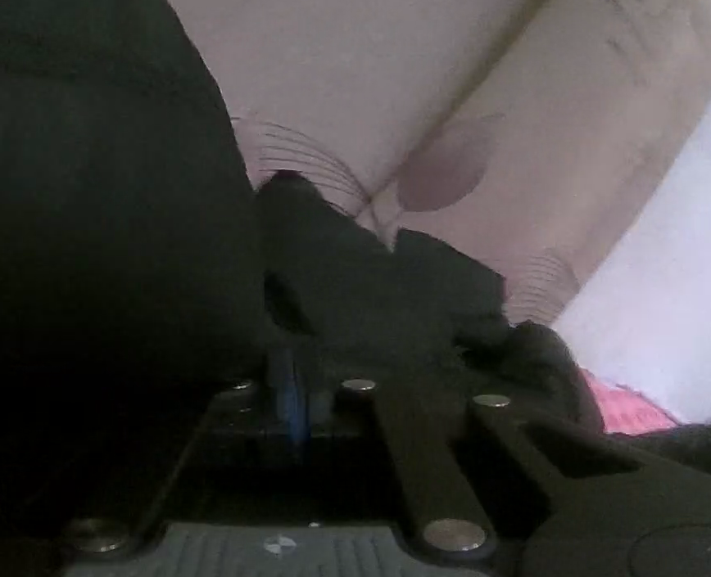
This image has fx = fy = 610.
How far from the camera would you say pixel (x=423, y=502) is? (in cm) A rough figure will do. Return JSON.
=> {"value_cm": 7}
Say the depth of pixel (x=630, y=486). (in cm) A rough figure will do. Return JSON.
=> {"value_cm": 7}
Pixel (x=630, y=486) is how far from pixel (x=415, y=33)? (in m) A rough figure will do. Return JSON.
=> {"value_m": 0.32}
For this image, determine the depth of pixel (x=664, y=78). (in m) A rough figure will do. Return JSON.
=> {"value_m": 0.40}
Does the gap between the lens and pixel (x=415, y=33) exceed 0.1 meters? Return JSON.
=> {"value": true}
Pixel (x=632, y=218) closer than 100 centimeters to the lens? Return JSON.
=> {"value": true}
